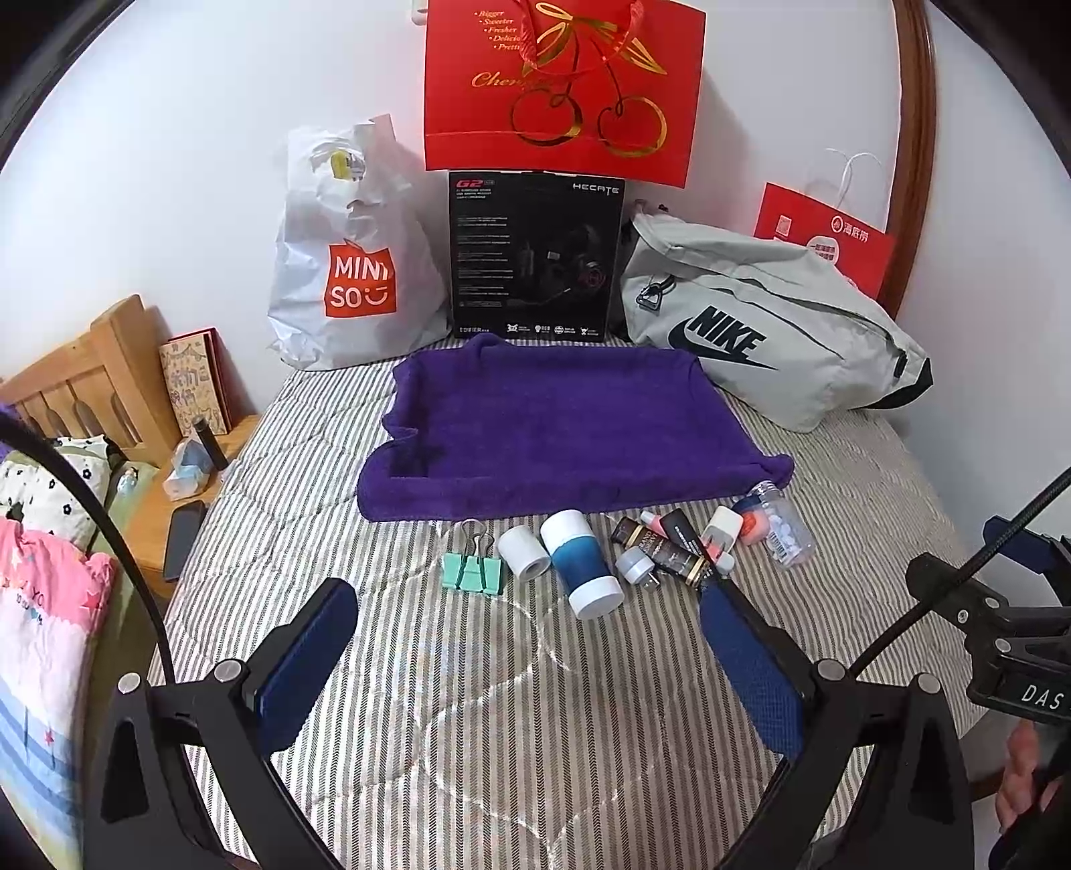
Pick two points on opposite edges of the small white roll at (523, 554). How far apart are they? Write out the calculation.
Physical size ≈ 4.0 cm
Endpoints: (506, 531), (538, 575)
Size in pixels = √((538 - 506)² + (575 - 531)²) = 54 px
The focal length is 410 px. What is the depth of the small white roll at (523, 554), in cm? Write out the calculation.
Distance = focal length × physical size / size in pixels = 410 × 4.0 / 54 = 30.4 cm
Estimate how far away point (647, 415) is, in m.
0.424
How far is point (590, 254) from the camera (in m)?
0.457
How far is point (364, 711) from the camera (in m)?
0.211
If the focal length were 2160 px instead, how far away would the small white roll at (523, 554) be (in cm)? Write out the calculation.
Distance = focal length × physical size / size in pixels = 2160 × 4.0 / 54 = 160.0 cm
